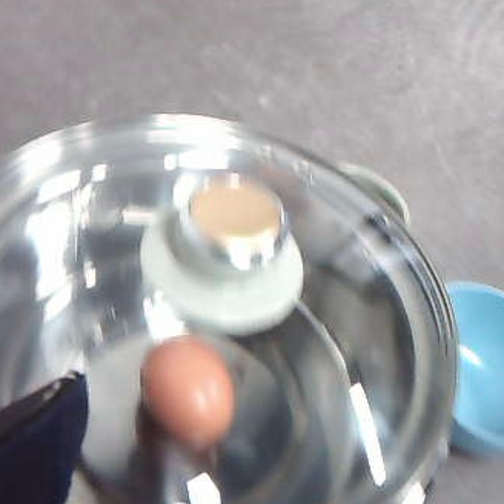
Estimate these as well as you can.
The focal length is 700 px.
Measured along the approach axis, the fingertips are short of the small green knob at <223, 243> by 14.1 centimetres.
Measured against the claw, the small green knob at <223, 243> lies left.
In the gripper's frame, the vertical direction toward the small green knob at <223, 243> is down.
